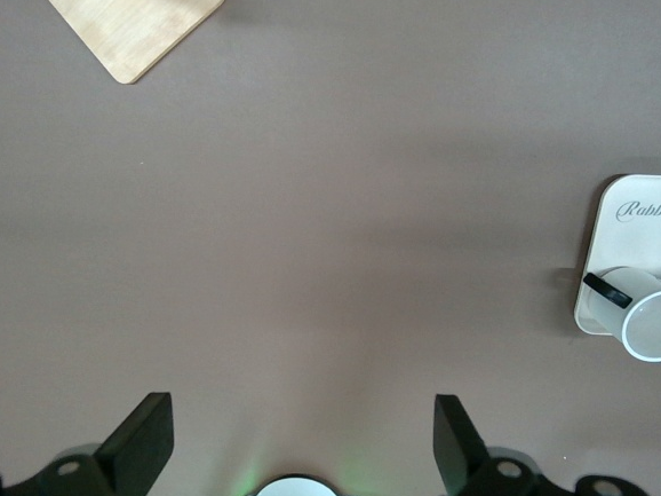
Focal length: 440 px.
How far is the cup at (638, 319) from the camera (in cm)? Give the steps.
Actual size ~ 11.0 cm
Endpoints: (638, 269), (638, 357)
Size in the image = 357 - 269 = 88 px
Distance = focal length * actual size / size in the image = 440 * 11.0 / 88 = 55.0 cm
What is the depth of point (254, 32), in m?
0.496
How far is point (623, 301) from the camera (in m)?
0.519
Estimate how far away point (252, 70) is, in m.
0.509
